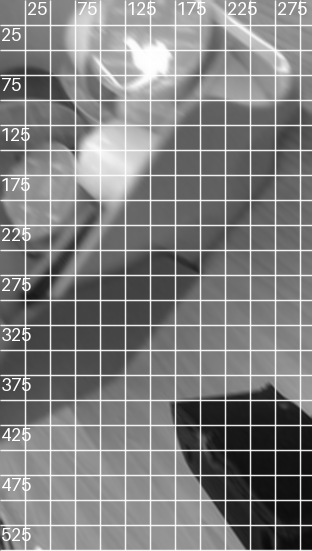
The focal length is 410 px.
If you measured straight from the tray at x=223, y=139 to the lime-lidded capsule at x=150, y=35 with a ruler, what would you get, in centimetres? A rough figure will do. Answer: roughly 6cm
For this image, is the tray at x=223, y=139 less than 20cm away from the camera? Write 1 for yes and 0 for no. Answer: 1
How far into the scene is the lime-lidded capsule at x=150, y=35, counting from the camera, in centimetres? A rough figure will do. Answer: roughly 16cm
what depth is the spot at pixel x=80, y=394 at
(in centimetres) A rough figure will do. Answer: roughly 29cm
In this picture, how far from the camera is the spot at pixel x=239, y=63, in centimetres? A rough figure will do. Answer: roughly 16cm
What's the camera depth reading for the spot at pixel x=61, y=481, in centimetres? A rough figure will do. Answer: roughly 38cm
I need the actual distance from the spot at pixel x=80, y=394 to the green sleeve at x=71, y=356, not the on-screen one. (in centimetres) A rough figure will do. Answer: roughly 8cm
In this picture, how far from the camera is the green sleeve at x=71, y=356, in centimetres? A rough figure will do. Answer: roughly 21cm
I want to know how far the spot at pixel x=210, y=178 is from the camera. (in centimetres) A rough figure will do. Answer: roughly 16cm
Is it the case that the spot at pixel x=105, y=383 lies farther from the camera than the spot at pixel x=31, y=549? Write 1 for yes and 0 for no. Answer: 0
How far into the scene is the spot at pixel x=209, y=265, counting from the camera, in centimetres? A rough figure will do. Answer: roughly 24cm
